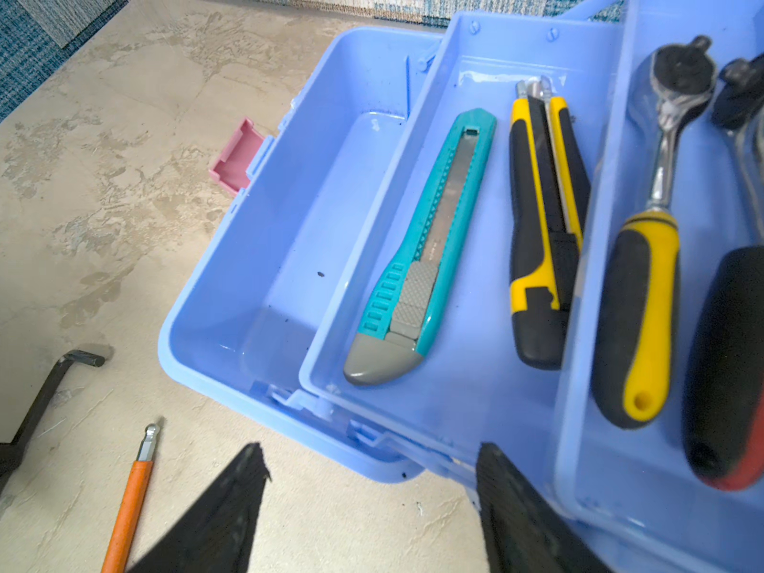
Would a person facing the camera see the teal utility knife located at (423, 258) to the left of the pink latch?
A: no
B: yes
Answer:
B
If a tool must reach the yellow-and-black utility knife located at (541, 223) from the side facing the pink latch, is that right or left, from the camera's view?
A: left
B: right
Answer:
A
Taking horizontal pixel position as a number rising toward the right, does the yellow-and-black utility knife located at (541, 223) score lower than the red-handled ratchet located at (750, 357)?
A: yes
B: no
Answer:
A
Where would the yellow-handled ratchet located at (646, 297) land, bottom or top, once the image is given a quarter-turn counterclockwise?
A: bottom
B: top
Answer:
B
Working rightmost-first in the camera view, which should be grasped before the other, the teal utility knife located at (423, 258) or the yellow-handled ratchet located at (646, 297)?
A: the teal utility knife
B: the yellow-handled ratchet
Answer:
B
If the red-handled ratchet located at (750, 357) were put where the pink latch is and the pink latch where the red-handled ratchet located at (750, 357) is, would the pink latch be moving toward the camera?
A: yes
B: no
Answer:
A
